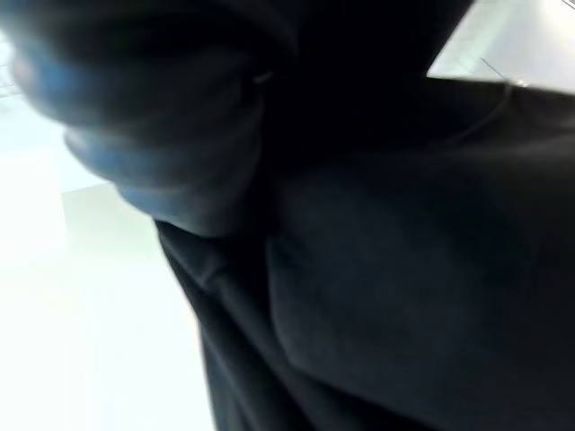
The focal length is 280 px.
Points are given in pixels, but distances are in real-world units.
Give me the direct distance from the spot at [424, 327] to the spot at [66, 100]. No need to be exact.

11 centimetres.

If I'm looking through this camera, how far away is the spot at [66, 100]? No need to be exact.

6 centimetres.

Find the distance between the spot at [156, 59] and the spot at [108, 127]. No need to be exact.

2 centimetres.

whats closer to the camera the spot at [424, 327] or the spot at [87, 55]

The spot at [87, 55].

